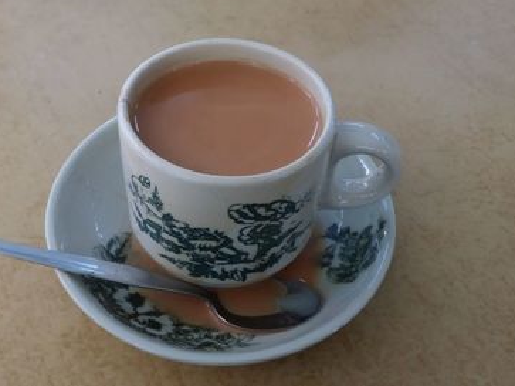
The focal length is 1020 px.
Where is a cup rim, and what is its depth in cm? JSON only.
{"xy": [224, 178], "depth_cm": 35.3}
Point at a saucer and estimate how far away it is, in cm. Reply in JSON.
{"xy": [168, 335], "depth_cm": 38.4}
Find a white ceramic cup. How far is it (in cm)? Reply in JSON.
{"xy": [250, 203], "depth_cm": 36.0}
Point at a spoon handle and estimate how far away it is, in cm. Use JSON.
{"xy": [90, 266], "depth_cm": 38.4}
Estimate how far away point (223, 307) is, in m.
0.400
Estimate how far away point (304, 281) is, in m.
0.411
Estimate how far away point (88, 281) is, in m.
0.393
